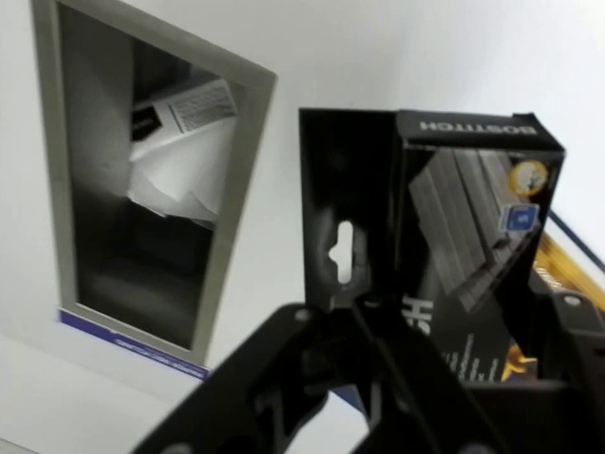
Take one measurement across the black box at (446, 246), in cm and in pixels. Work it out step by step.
Physical span ≈ 7.4 cm
Endpoints: (303, 242), (535, 249)
Apparent span = sqrt((535 - 303)^2 + (249 - 242)^2) = 232 px
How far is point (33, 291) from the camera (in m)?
0.496
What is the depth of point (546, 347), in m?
0.125
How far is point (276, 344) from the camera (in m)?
0.106
